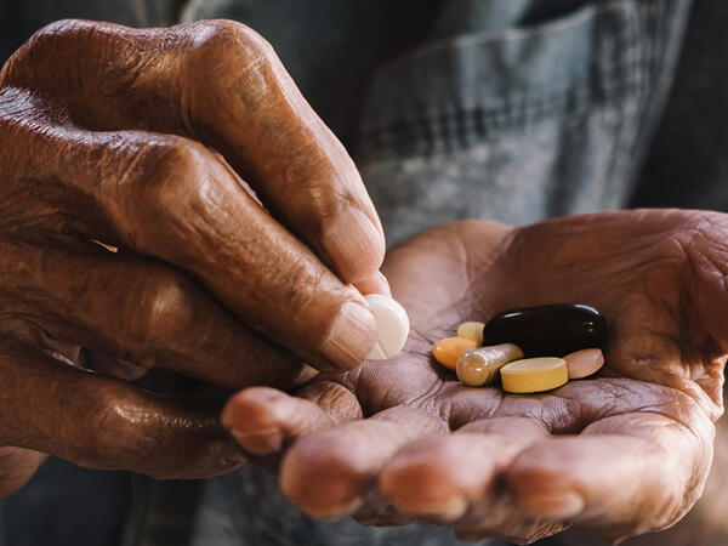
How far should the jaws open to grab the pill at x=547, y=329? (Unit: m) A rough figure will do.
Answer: 0.01 m wide.
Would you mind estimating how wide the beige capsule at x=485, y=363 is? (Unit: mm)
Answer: My estimate is 7 mm.
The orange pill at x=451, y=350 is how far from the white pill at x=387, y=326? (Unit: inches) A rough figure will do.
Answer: Looks like 1 in.
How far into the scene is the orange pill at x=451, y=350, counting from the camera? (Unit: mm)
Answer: It's 229 mm away.
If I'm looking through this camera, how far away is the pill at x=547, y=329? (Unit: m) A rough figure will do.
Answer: The camera is 0.23 m from the pill at x=547, y=329.
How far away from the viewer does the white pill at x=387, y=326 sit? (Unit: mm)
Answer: Depth: 206 mm.
